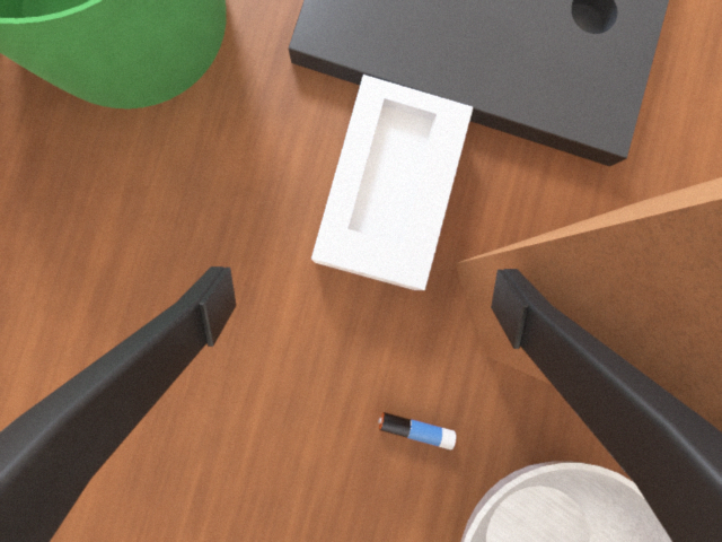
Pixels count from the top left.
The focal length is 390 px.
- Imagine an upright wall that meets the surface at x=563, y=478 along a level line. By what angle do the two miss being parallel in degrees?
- approximately 46 degrees
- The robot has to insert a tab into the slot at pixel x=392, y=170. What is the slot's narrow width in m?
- approximately 0.031 metres
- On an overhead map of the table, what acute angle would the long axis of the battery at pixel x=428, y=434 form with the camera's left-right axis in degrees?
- approximately 16 degrees
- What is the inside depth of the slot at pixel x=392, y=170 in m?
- approximately 0.009 metres
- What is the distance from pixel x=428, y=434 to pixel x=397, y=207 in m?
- approximately 0.132 metres
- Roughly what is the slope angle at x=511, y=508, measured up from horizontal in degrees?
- approximately 1 degree
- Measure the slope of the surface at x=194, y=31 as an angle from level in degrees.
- approximately 86 degrees
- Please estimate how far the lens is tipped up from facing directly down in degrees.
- approximately 4 degrees
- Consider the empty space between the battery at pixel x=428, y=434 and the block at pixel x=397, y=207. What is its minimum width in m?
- approximately 0.074 metres
